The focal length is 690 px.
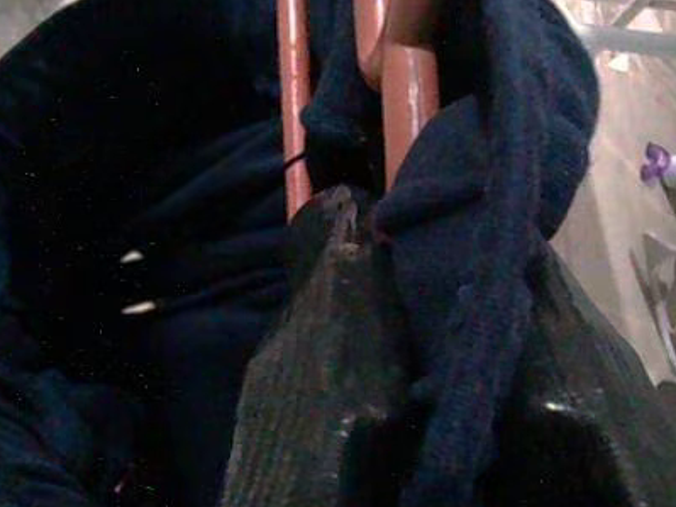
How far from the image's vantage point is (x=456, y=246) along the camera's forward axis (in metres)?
0.07

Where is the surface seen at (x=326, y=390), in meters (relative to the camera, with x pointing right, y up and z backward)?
(-0.001, -0.011, -0.058)

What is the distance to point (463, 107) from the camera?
81 millimetres

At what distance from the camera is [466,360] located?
61mm

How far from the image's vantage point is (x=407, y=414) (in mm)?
58

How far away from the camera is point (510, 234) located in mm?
63

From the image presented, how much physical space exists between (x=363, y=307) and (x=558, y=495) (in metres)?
0.02

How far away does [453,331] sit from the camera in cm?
6.3

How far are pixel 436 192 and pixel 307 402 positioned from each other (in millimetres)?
26

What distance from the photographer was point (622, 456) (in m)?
0.06

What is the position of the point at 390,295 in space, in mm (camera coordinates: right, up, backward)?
(5, -4, -68)

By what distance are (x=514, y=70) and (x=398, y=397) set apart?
1.49 inches

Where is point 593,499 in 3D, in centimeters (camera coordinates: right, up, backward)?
(2.1, -2.0, -5.6)

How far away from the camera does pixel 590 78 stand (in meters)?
0.10

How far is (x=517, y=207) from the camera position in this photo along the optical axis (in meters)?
0.06

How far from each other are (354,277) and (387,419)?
0.02 metres

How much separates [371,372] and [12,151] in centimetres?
19.0
